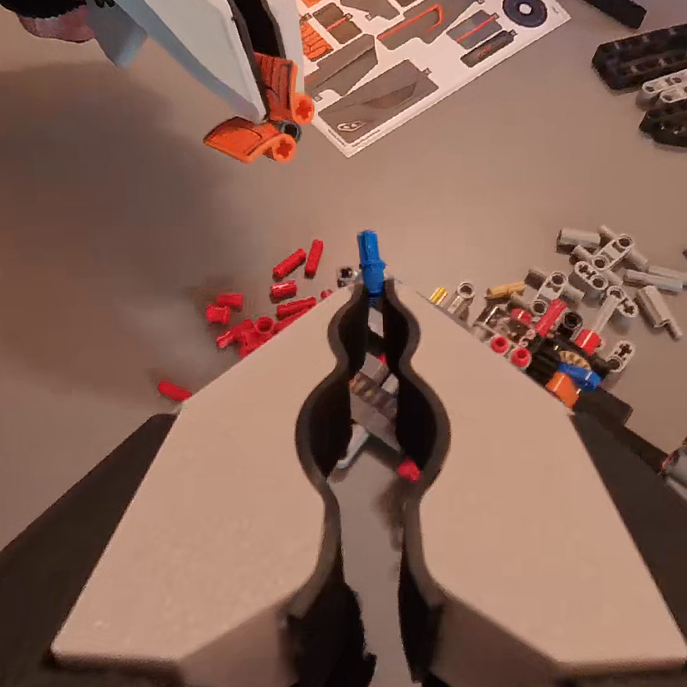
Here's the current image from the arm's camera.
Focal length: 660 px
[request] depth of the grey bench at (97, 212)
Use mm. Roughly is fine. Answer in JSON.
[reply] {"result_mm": 284}
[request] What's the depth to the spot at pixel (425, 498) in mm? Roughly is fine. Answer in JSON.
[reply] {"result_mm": 81}
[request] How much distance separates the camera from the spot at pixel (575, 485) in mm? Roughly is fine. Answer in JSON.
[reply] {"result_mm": 82}
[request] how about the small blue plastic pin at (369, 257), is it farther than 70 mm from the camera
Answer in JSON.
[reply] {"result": true}
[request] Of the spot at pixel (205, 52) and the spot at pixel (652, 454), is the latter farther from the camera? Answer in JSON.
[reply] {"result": true}
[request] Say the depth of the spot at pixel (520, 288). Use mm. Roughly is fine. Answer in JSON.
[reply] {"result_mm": 264}
